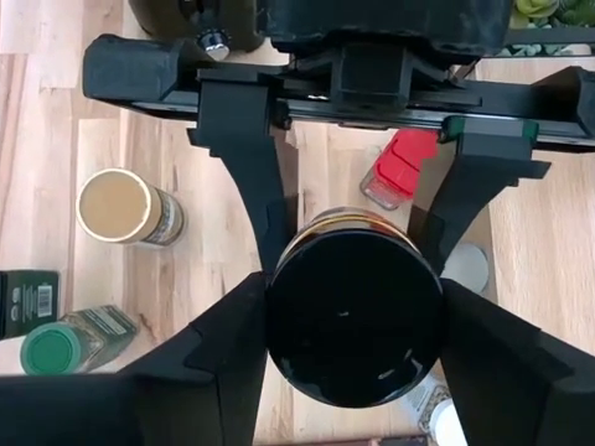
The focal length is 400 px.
[request] Next, the distance between the spot at pixel [26, 21] and the red-capped jar seen at [399, 167]. Roughly is fine. Answer in a sentence.
[reply] The distance is about 0.44 m.
[request] Quick check: how far is the spot at pixel [567, 213] from the spot at pixel [394, 363]? Roughly is fine. Answer in a sentence.
[reply] That's roughly 0.26 m.
[request] What's the distance from my viewpoint to the red-capped jar seen at [399, 167]? Roughly is fine. Answer in a sentence.
[reply] The red-capped jar seen at [399, 167] sits about 0.35 m away.
[request] What is the depth value of the spot at pixel [16, 295]? Roughly is fine. Tell me briefly.
[reply] Around 0.36 m.
